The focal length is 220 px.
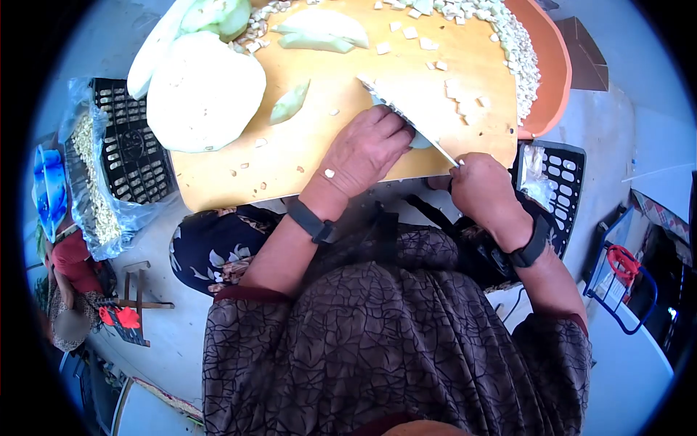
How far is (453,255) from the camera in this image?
33.7 centimetres

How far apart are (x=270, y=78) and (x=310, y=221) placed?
21.3 cm

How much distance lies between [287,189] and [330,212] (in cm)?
8.8

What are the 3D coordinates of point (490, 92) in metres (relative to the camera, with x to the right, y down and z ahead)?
(0.207, -0.219, 0.286)

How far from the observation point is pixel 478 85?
0.280 m

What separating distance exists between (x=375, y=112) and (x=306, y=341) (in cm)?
25.6

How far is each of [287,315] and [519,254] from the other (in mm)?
267

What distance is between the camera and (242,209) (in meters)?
0.299

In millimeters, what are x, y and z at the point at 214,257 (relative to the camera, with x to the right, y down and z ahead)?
(-191, 44, 229)

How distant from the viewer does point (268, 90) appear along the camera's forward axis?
249 mm

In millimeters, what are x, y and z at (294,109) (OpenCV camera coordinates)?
(-94, -146, 251)

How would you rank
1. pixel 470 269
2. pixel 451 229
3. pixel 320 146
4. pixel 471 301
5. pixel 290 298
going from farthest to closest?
1. pixel 451 229
2. pixel 470 269
3. pixel 320 146
4. pixel 290 298
5. pixel 471 301

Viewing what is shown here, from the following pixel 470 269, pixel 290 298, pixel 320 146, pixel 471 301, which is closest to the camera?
pixel 471 301

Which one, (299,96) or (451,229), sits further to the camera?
(451,229)

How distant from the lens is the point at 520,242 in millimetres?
196

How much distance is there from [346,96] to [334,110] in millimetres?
27

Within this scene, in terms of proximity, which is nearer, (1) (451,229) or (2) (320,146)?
(2) (320,146)

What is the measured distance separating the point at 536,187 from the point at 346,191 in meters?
0.688

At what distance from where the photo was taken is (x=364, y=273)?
25.3 cm

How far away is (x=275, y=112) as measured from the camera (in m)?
0.235

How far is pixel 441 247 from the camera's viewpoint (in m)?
0.340

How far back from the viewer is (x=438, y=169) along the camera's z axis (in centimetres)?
33.5
